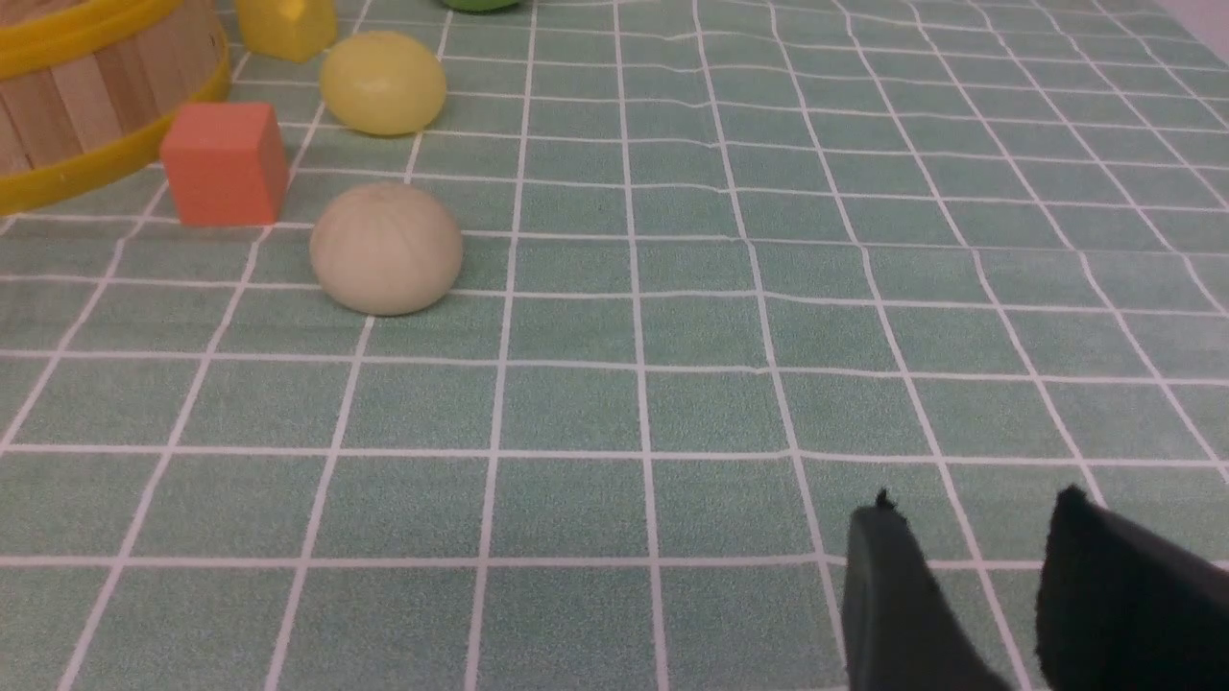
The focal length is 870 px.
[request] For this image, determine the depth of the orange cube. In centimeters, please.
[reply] Approximately 33 cm.
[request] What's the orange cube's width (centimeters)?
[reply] 5 cm, roughly.
